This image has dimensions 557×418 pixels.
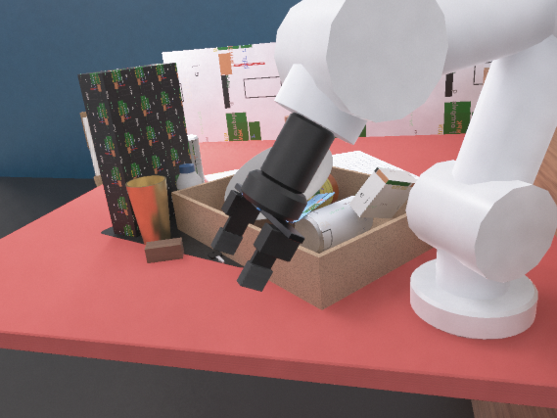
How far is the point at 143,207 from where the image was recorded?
0.78m

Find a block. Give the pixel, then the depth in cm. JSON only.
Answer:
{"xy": [163, 250], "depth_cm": 74.4}

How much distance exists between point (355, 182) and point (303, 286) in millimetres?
341

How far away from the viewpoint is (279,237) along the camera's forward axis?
388 mm

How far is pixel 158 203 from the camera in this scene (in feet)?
2.57

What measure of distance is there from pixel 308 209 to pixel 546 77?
370mm

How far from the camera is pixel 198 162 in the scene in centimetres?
104.7

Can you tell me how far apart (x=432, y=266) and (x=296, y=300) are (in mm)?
183

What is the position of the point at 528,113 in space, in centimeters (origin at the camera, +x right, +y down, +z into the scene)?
(24.8, -9.5, 45.6)

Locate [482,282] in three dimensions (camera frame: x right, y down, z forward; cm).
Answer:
(22.5, 8.1, 50.6)

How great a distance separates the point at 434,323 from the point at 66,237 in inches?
27.61

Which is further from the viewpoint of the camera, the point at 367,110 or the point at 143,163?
the point at 143,163

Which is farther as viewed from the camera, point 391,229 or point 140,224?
point 140,224

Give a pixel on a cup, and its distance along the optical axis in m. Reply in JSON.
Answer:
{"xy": [151, 207], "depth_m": 0.781}

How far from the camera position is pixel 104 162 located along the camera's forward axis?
32.45 inches

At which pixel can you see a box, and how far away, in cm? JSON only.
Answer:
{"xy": [135, 132], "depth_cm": 82.9}

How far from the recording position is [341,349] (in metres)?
0.51

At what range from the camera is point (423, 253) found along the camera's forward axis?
702 mm

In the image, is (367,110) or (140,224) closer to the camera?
(367,110)

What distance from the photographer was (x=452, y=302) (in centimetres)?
51.2
